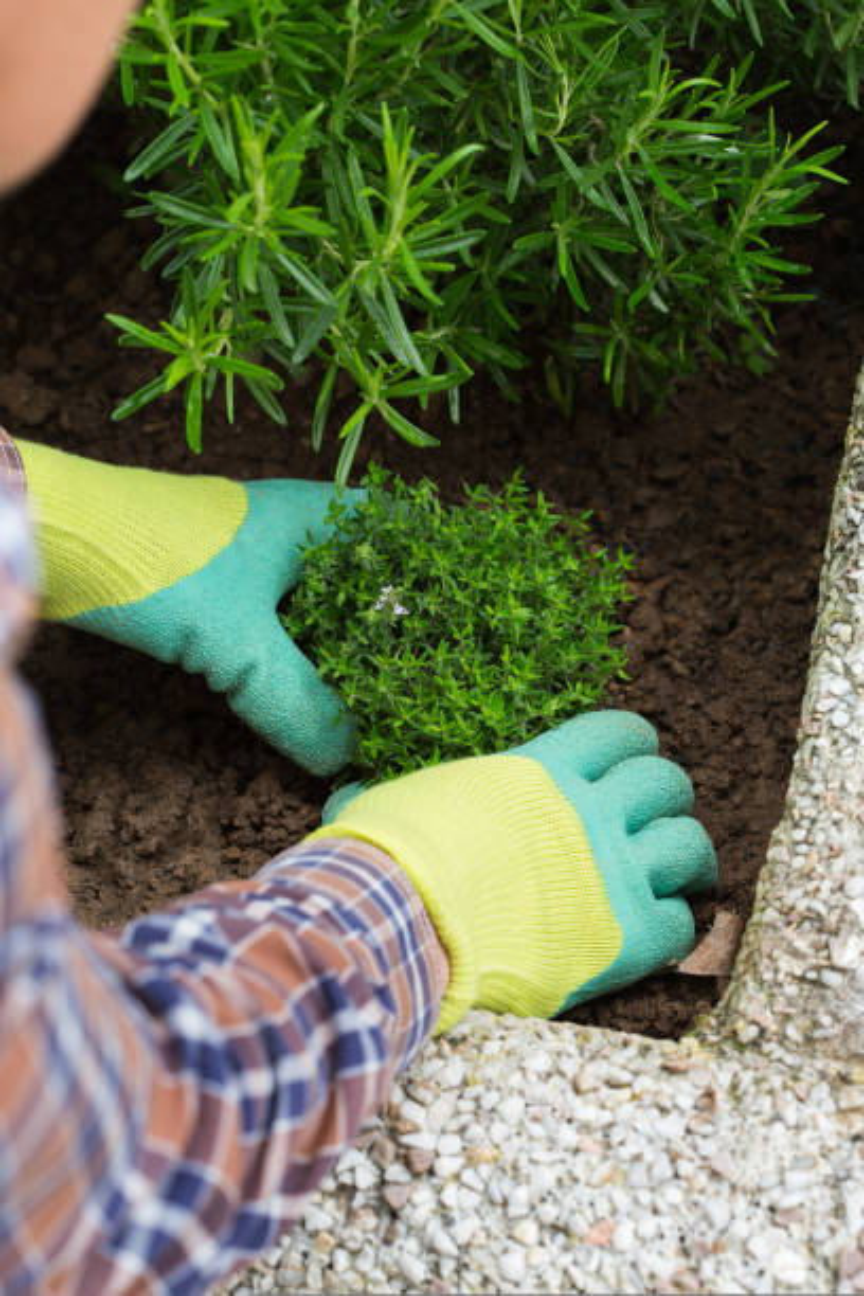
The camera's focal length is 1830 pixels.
The length of the narrow green leaf at pixel <322, 405> is about 39 millimetres.
Width-wise, the green foliage at pixel <458, 621> comes in at 145 millimetres.
In reality, the gardening glove at pixel <545, 865> is 117 millimetres wide.
In camera coordinates, the narrow green leaf at pixel <322, 405> has a depth of 782 millimetres.
From where the picture was taken, the gardening glove at pixel <545, 865> is about 760 millimetres away.
